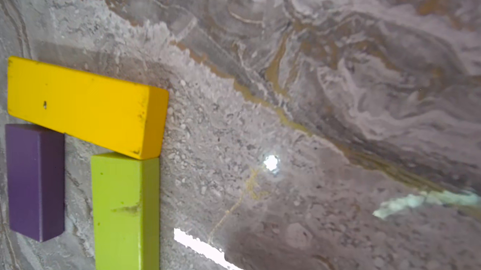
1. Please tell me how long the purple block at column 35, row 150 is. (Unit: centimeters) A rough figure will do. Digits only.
6
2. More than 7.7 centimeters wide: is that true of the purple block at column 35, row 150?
No.
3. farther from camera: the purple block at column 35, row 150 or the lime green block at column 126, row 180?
purple block
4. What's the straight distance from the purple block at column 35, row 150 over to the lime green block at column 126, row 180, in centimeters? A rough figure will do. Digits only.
6
